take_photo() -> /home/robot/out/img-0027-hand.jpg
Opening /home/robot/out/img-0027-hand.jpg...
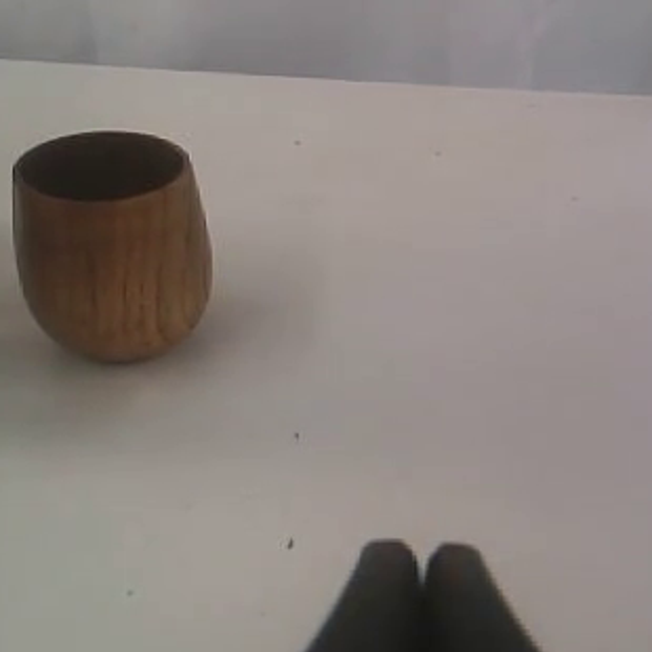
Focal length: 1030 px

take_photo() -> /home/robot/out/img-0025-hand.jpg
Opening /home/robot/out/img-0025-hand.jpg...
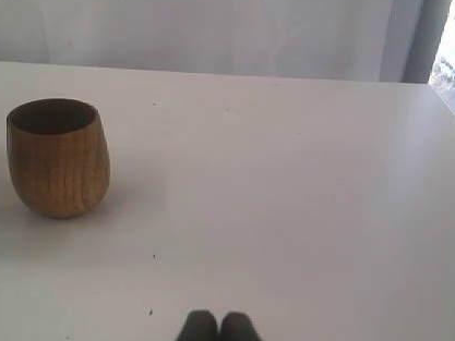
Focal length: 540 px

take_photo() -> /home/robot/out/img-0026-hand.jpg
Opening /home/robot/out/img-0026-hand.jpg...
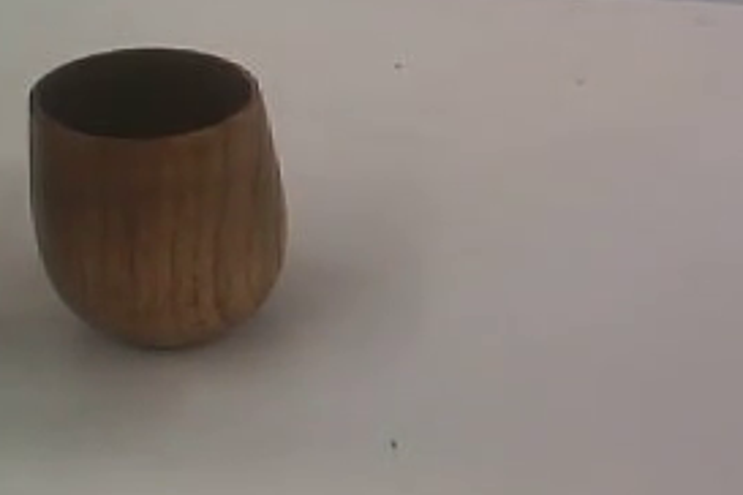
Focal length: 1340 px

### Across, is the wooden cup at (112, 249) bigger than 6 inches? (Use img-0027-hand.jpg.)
No.

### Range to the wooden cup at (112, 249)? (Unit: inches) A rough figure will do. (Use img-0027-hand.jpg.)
About 16 inches.

